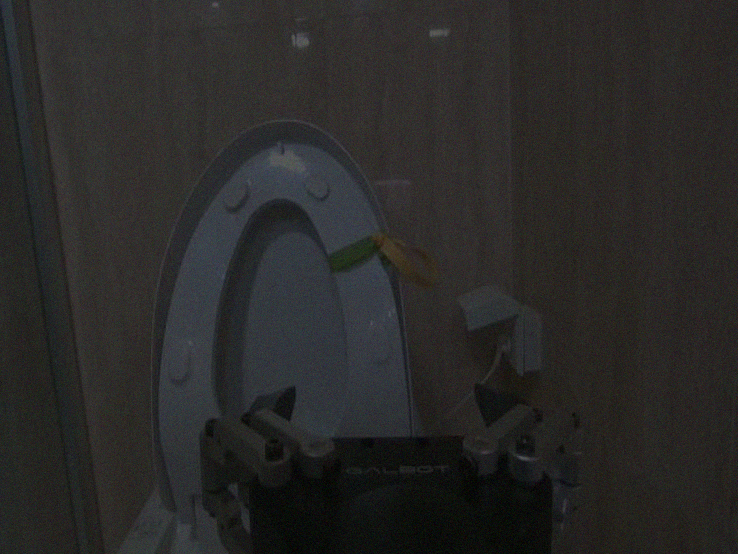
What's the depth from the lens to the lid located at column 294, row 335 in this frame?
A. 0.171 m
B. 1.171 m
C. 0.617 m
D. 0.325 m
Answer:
C.
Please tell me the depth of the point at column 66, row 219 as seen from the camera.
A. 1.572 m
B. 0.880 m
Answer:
B.
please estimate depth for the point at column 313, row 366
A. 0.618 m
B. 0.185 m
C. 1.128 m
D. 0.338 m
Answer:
A.
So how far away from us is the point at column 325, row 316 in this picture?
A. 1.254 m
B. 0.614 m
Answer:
B.
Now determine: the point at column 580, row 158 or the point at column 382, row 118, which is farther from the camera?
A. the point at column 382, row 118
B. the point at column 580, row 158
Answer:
A.
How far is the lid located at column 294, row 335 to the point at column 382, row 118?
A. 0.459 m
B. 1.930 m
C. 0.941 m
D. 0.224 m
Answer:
A.
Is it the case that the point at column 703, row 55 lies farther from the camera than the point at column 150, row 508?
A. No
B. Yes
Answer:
A.
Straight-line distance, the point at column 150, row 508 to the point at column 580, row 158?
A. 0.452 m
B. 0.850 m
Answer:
B.
